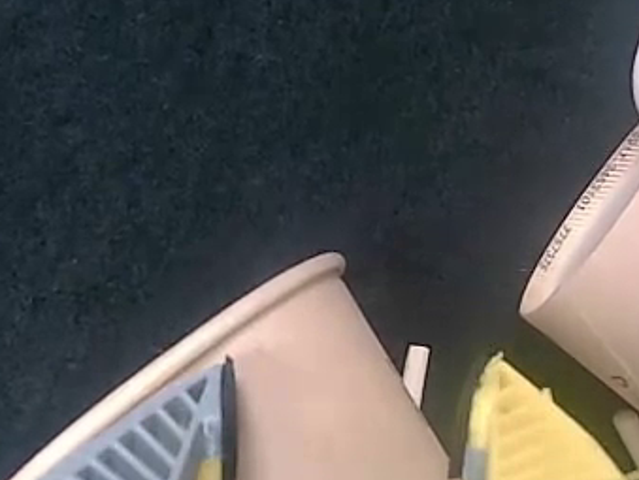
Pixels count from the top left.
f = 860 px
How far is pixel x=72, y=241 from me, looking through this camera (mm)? 182
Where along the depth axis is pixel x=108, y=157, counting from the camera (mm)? 184
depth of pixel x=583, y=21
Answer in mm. 195
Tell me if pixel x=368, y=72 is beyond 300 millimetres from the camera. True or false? false
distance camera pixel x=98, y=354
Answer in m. 0.183
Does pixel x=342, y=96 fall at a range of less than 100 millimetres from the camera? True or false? false
